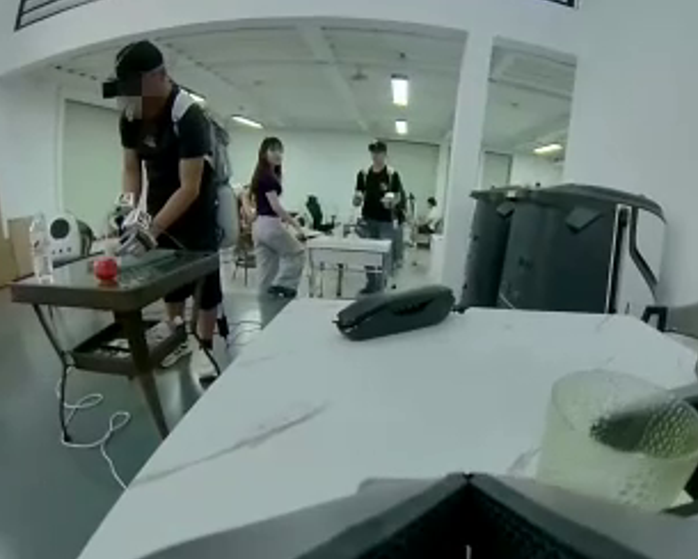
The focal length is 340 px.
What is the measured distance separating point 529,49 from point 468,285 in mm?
2038

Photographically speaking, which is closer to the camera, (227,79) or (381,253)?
(381,253)

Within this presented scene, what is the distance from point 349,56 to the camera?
3.649 metres

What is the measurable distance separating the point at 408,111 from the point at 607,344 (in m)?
5.171

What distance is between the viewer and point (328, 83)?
4655mm

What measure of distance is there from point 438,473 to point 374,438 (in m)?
0.066

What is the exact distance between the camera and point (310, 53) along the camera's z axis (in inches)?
143.77

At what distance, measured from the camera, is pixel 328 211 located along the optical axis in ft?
18.034

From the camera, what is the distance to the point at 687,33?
99.5 centimetres

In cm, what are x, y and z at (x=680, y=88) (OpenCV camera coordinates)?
(155.2, -103.5, 109.1)

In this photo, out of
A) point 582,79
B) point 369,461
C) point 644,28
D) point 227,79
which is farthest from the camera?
point 227,79

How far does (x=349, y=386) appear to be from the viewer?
36.7 cm

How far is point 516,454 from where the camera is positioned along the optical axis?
241 mm

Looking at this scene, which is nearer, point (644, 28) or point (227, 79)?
point (644, 28)

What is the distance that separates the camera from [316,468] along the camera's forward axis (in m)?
0.251

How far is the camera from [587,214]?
1105 millimetres

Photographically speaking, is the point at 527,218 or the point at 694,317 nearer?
the point at 694,317

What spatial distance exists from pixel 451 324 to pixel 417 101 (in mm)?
4855

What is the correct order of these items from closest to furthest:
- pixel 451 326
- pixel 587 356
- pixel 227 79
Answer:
pixel 587 356 < pixel 451 326 < pixel 227 79

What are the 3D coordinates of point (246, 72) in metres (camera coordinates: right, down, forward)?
(-1.468, -2.687, 4.398)

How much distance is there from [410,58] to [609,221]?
329.2cm

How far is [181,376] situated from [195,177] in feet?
3.605

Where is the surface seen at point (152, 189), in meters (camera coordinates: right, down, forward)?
(-0.926, -0.416, 1.608)
